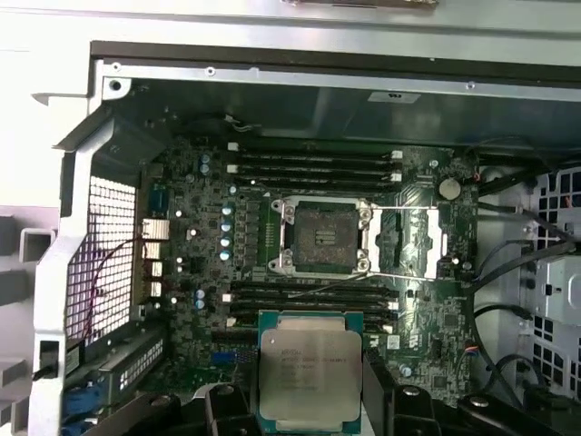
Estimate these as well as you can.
Operator: How much further from the camera does point (396, 181) appear to be than the cpu at (309, 368) (m)?
Robot: 0.171 metres.
Operator: Depth difference? point (335, 255) vs. point (130, 413). (in m)
Robot: 0.241 metres.
Operator: Distance from camera: which is greater, point (186, 404) or point (360, 210)?
Robot: Point (360, 210).
